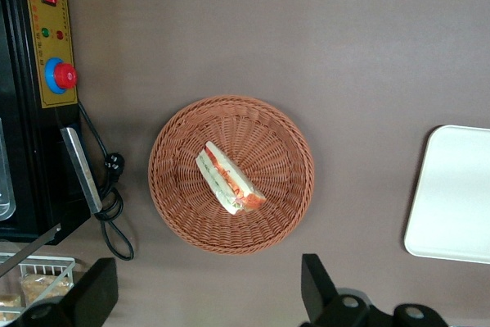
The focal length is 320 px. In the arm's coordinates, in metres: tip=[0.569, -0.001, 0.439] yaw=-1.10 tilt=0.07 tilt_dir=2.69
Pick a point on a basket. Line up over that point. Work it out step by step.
Basket: pixel (253, 132)
Going straight down, the gripper lands at: (256, 134)
Offset right in the picture ≈ -0.007 m
Offset up in the picture ≈ 0.005 m
Picture right, in the arm's axes = (cos(yaw), sin(yaw)) = (cos(-1.10), sin(-1.10)) = (0.454, -0.891)
Picture up, in the arm's axes = (-sin(yaw), cos(yaw)) = (0.891, 0.454)
Move = offset right * picture right + offset up * picture up = -0.007 * (0.454, -0.891) + 0.005 * (0.891, 0.454) = (0.001, 0.009) m
Target = tip + move = (0.569, -0.001) + (0.001, 0.009) = (0.570, 0.008) m
Distance to move = sqrt(0.001^2 + 0.009^2) = 0.009 m
Already lined up (within 0.02 m)? 0.009 < 0.02, so yes
